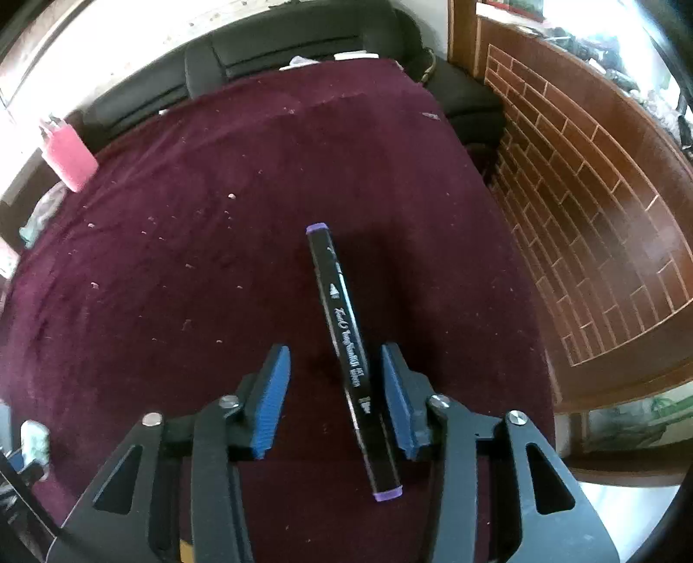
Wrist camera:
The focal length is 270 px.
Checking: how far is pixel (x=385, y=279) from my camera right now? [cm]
~14.2 centimetres
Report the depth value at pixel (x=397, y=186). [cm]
~17.0 centimetres
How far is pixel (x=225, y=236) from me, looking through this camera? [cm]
~18.0 centimetres
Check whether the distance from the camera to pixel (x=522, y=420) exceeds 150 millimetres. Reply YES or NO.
NO
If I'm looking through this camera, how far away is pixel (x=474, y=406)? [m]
~0.105 metres
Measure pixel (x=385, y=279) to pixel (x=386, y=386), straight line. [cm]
~6.0 centimetres
